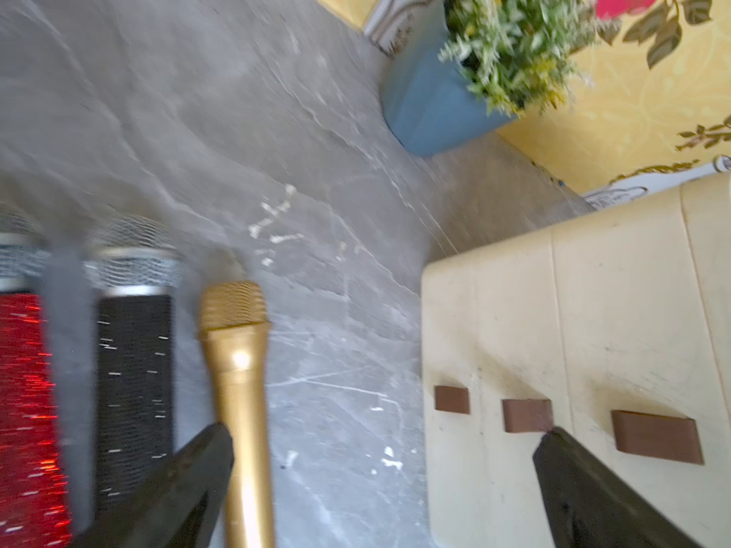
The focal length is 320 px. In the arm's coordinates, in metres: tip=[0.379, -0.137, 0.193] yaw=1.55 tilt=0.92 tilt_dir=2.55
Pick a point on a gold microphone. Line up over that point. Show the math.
Gold microphone: pixel (234, 314)
Spot straight below the gripper: (247, 394)
Offset right in the picture ≈ -0.016 m
Offset up in the picture ≈ 0.050 m
Picture right, in the arm's axes = (cos(yaw), sin(yaw)) = (cos(1.55), sin(1.55)) = (0.021, 1.000)
Picture up, in the arm's axes = (-sin(yaw), cos(yaw)) = (-1.000, 0.021)
Move = offset right × picture right + offset up × picture up = -0.016 × (0.021, 1.000) + 0.050 × (-1.000, 0.021) = (-0.050, -0.015) m
Goal = tip + move = (0.379, -0.137) + (-0.050, -0.015) = (0.329, -0.152) m
Distance to move = √((-0.050)² + (-0.015)²) = 0.052 m
Already lined up (within 0.02 m)? 0.052 ≥ 0.02, so no
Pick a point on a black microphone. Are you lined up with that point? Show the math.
Black microphone: pixel (131, 266)
Spot straight below the gripper: (247, 394)
Offset right in the picture ≈ -0.073 m
Offset up in the picture ≈ 0.070 m
Picture right, in the arm's axes = (cos(yaw), sin(yaw)) = (cos(1.55), sin(1.55)) = (0.021, 1.000)
Picture up, in the arm's axes = (-sin(yaw), cos(yaw)) = (-1.000, 0.021)
Move = offset right × picture right + offset up × picture up = -0.073 × (0.021, 1.000) + 0.070 × (-1.000, 0.021) = (-0.072, -0.072) m
Goal = tip + move = (0.379, -0.137) + (-0.072, -0.072) = (0.307, -0.209) m
Distance to move = √((-0.072)² + (-0.072)²) = 0.102 m
Lined up (within 0.02 m)? 0.102 ≥ 0.02, so no
